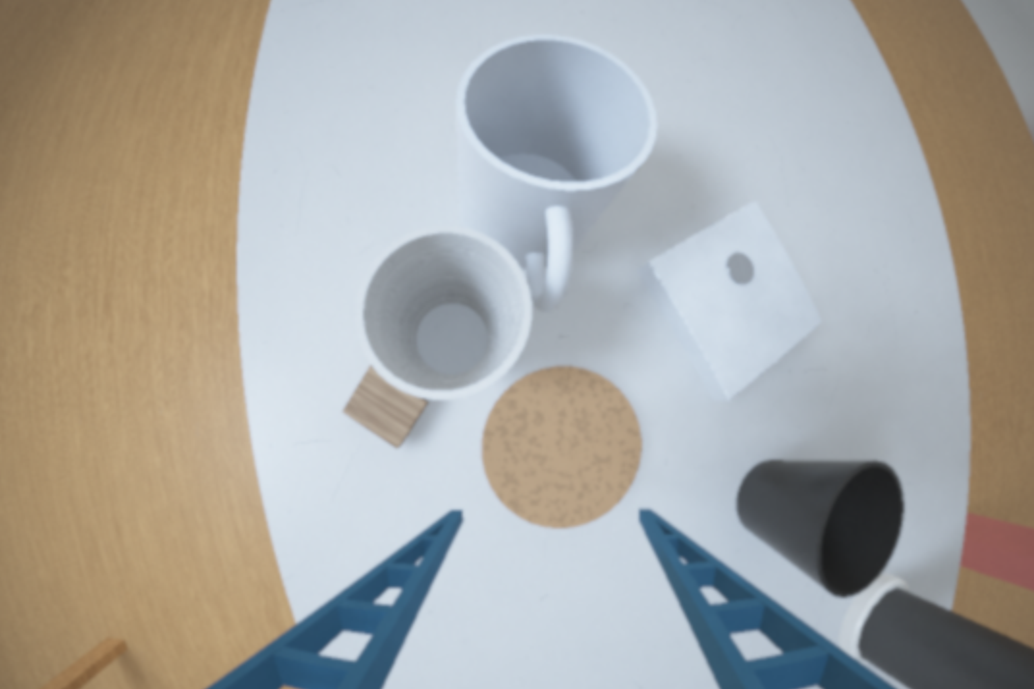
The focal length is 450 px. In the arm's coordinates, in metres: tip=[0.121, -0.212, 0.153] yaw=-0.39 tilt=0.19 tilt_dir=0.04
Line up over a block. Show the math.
Block: at (384, 408)
Going straight down, the gripper lands at: (520, 470)
Error right in the image: about -0.076 m
Error up in the image: about 0.038 m
Image right, in the arm's axes = (cos(yaw), sin(yaw)) = (cos(-0.39), sin(-0.39)) = (0.925, -0.380)
Image up, in the arm's axes = (-sin(yaw), cos(yaw)) = (0.380, 0.925)
Move = error right * image right + error up * image up = -0.076 * (0.925, -0.380) + 0.038 * (0.380, 0.925) = (-0.056, 0.064) m
New position = tip + move = (0.121, -0.212) + (-0.056, 0.064) = (0.065, -0.148) m
Length of the move = sqrt((-0.056)^2 + 0.064^2) = 0.085 m
Lined up to begin with (within 0.02 m)? 0.085 >= 0.02, so no
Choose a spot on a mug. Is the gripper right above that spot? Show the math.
Mug: at (550, 136)
Going straight down, the gripper lands at: (520, 470)
Error right in the image: about 0.015 m
Error up in the image: about 0.195 m
Image right, in the arm's axes = (cos(yaw), sin(yaw)) = (cos(-0.39), sin(-0.39)) = (0.925, -0.380)
Image up, in the arm's axes = (-sin(yaw), cos(yaw)) = (0.380, 0.925)
Move = error right * image right + error up * image up = 0.015 * (0.925, -0.380) + 0.195 * (0.380, 0.925) = (0.088, 0.175) m
New position = tip + move = (0.121, -0.212) + (0.088, 0.175) = (0.209, -0.037) m
Length of the move = sqrt(0.088^2 + 0.175^2) = 0.196 m
Lined up (within 0.02 m)? 0.196 >= 0.02, so no
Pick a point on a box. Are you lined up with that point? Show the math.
Box: at (726, 309)
Going straight down, the gripper lands at: (520, 470)
Error right in the image: about 0.127 m
Error up in the image: about 0.096 m
Image right, in the arm's axes = (cos(yaw), sin(yaw)) = (cos(-0.39), sin(-0.39)) = (0.925, -0.380)
Image up, in the arm's axes = (-sin(yaw), cos(yaw)) = (0.380, 0.925)
Move = error right * image right + error up * image up = 0.127 * (0.925, -0.380) + 0.096 * (0.380, 0.925) = (0.154, 0.041) m
New position = tip + move = (0.121, -0.212) + (0.154, 0.041) = (0.275, -0.171) m
Length of the move = sqrt(0.154^2 + 0.041^2) = 0.159 m
Lined up (within 0.02 m)? 0.159 >= 0.02, so no
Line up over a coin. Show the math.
Coin: at (739, 269)
Going straight down, the gripper lands at: (520, 470)
Error right in the image: about 0.137 m
Error up in the image: about 0.123 m
Image right, in the arm's axes = (cos(yaw), sin(yaw)) = (cos(-0.39), sin(-0.39)) = (0.925, -0.380)
Image up, in the arm's axes = (-sin(yaw), cos(yaw)) = (0.380, 0.925)
Move = error right * image right + error up * image up = 0.137 * (0.925, -0.380) + 0.123 * (0.380, 0.925) = (0.173, 0.062) m
New position = tip + move = (0.121, -0.212) + (0.173, 0.062) = (0.294, -0.150) m
Length of the move = sqrt(0.173^2 + 0.062^2) = 0.184 m
Lined up to begin with (within 0.02 m)? 0.184 >= 0.02, so no
